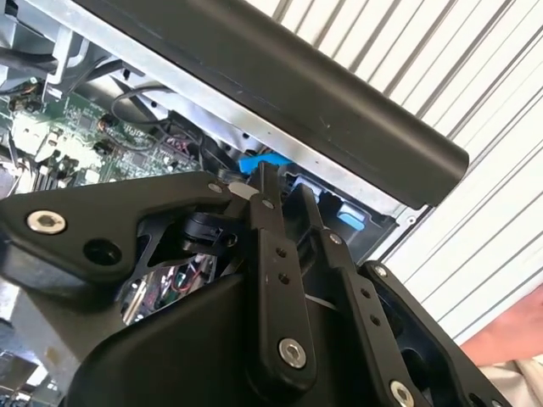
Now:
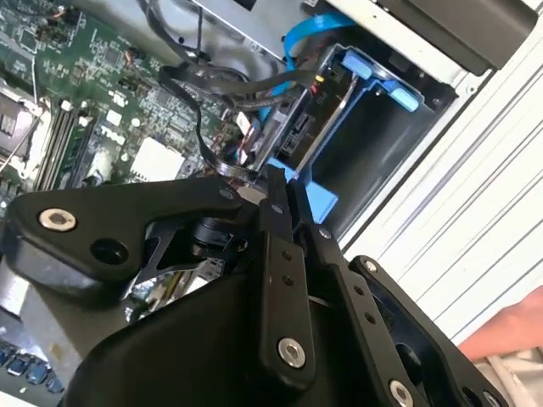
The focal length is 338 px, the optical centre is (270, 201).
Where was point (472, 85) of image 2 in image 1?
[411, 216]
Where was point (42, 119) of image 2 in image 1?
[23, 178]
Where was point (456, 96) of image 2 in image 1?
[397, 225]
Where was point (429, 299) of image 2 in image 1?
hidden
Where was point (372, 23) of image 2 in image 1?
[314, 167]
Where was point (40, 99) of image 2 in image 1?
[18, 160]
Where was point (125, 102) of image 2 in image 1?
[102, 162]
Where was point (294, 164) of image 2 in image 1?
hidden
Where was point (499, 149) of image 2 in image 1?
[465, 202]
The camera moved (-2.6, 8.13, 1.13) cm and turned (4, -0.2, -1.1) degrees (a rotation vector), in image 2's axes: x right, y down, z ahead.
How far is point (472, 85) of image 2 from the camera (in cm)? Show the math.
In image 1: (411, 216)
Lens distortion: small
Without the rotation = (411, 216) rotated by (-4, 0.2, 1.1) degrees = (413, 243)
Shift in y = 243 - 85 = 158 px
Pixels from centre = 243 - 201 = 42 px
Depth = (focal length · move down - pixels from centre · move ahead) / shift = (338 · 8.13 - 42 · 1.13) / 158 = (2747.94 - 47.46) / 158 = 2700.48 / 158 = 17.1 cm
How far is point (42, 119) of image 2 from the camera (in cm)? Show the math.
In image 1: (23, 178)
Lens distortion: small
Without the rotation = (23, 178) rotated by (-4, 0.2, 1.1) degrees = (26, 197)
Shift in y = 197 - 119 = 78 px
Pixels from centre = 197 - 201 = -4 px
Depth = (focal length · move down - pixels from centre · move ahead) / shift = (338 · 8.13 - (-4) · 1.13) / 78 = (2747.94 - (-4.52)) / 78 = 2752.46 / 78 = 35.3 cm
